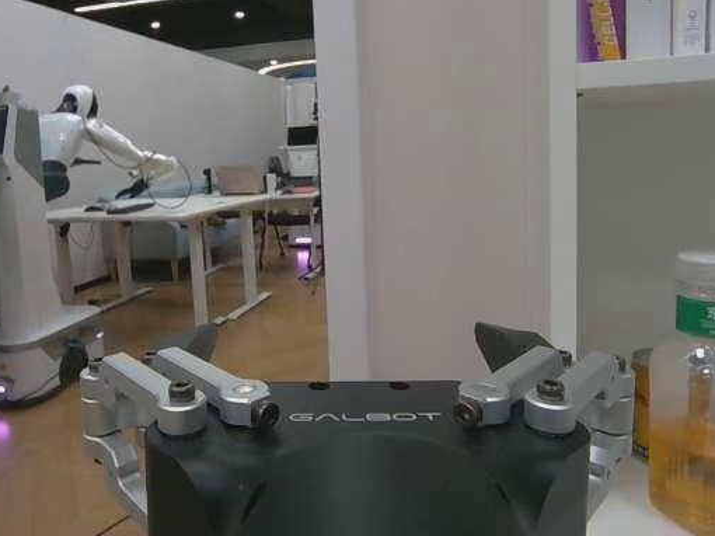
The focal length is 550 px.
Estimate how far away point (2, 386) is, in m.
2.309
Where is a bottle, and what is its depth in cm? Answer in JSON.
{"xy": [704, 375], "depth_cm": 38.9}
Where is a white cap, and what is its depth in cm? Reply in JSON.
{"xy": [698, 268], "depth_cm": 39.5}
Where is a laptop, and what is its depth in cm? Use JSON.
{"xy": [234, 178], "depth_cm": 444.7}
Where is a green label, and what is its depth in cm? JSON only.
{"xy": [704, 319], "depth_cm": 39.4}
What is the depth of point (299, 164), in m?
5.345
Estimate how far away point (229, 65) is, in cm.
636.4
